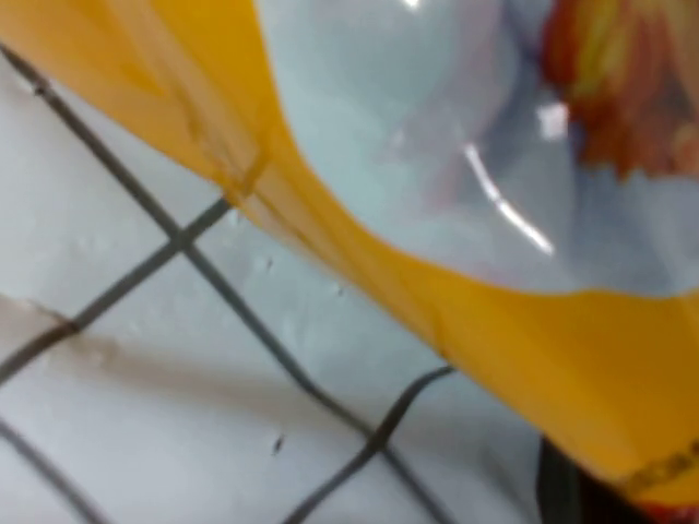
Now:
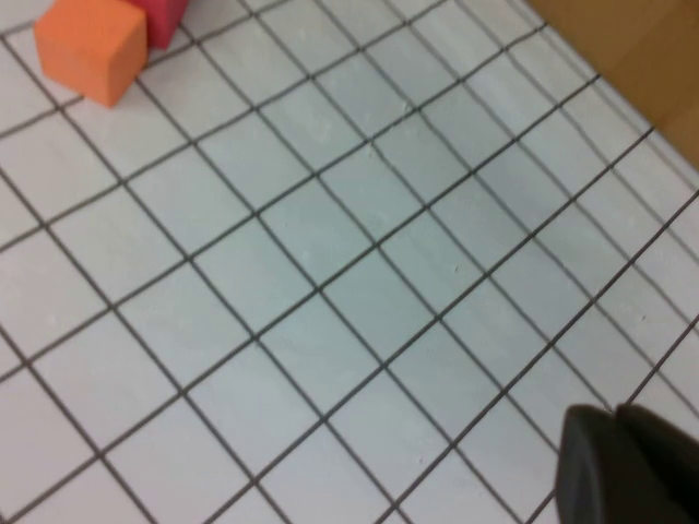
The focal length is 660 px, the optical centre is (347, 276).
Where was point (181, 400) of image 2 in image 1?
out of view
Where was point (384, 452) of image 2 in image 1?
out of view
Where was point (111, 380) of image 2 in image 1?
out of view
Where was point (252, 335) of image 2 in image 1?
out of view
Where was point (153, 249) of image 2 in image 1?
out of view
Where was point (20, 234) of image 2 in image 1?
out of view
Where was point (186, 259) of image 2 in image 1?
out of view
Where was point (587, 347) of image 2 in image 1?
out of view
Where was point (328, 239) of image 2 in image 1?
out of view
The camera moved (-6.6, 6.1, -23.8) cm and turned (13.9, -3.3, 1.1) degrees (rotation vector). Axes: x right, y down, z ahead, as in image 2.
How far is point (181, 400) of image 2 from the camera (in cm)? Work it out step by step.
Same point in image 1: out of view, so can't triangulate
Depth by eye ~ 27.7 cm
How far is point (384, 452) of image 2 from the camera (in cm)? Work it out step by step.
Same point in image 1: out of view, so can't triangulate
Depth by eye ~ 29.3 cm
